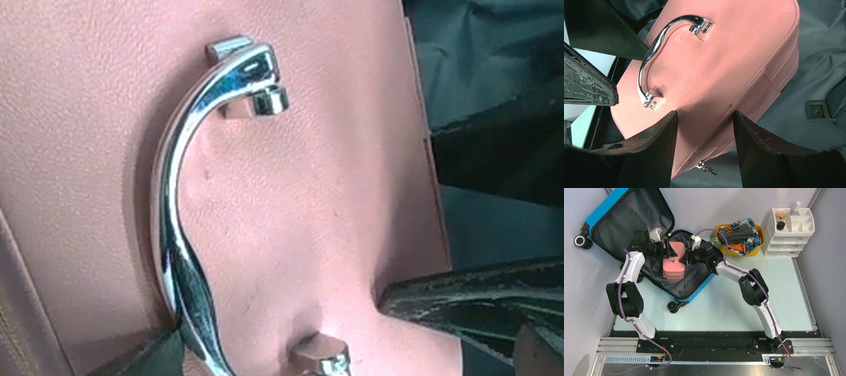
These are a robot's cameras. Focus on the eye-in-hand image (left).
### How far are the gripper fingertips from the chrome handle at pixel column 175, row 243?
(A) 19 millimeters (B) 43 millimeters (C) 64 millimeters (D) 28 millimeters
B

